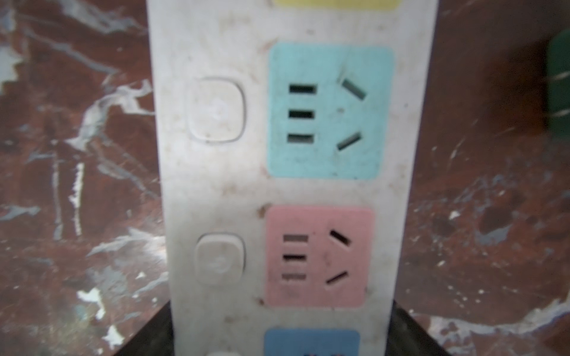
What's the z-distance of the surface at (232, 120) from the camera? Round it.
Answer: That's 0.06 metres.
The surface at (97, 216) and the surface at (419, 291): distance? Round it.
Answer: It comes to 0.16 metres.
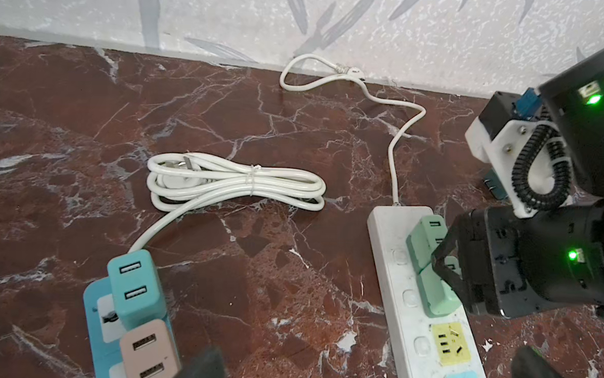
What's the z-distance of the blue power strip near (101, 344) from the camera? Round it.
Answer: That's 0.29 metres.
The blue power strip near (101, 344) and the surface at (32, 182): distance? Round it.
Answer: It comes to 0.18 metres.
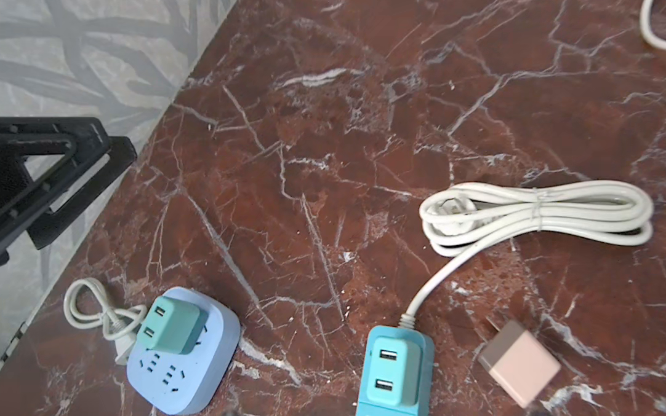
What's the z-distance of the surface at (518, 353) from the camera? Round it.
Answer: That's 0.30 metres.
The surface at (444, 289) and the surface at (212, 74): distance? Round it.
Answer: It comes to 0.45 metres.
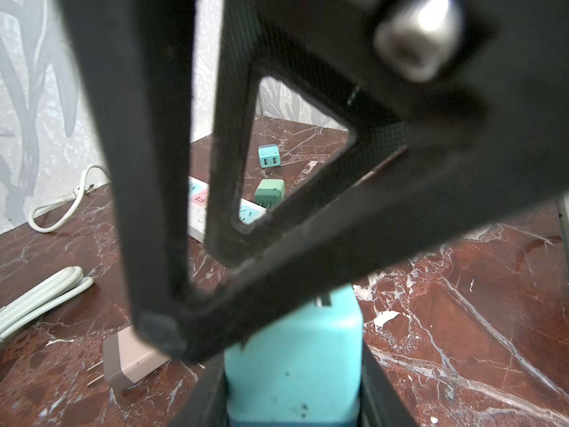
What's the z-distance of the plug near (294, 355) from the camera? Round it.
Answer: That's 0.07 metres.
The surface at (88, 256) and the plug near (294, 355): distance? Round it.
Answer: It comes to 0.40 metres.
